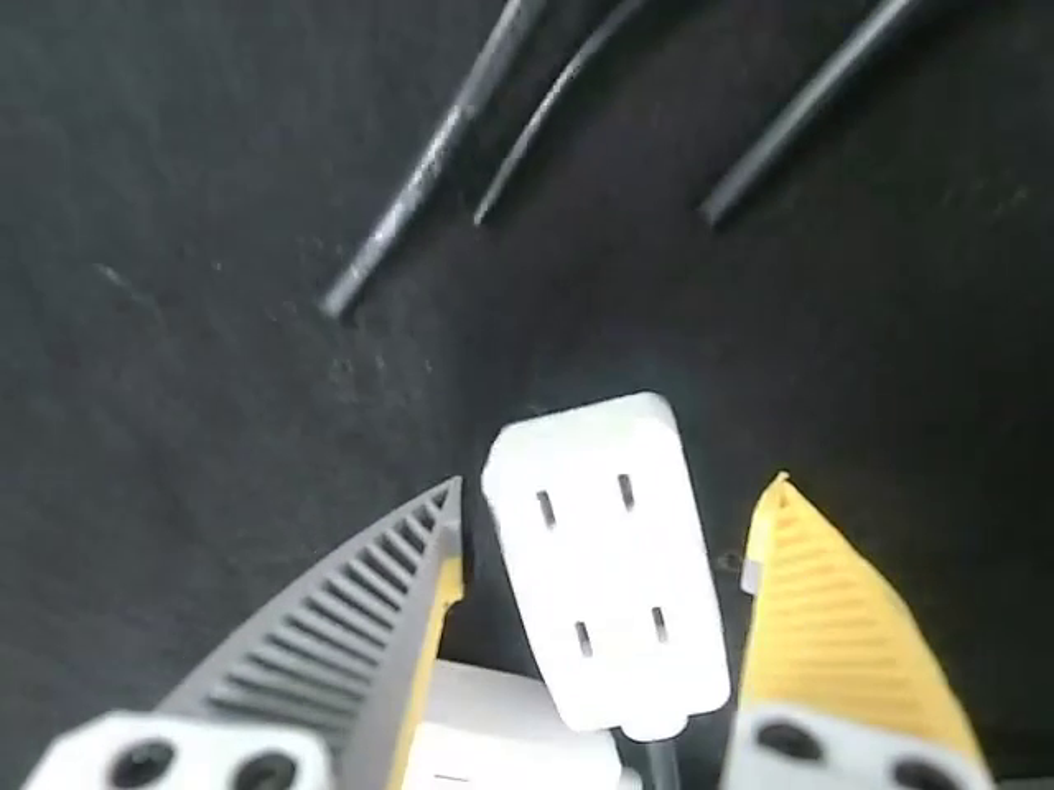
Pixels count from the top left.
<question>Tell me the width of the white outlet block located at (587, 486) in the real world. Give it in cm.</question>
<answer>2.8 centimeters.</answer>
<question>How long is the white outlet block located at (587, 486) please (cm)?</question>
<answer>5.2 centimeters.</answer>
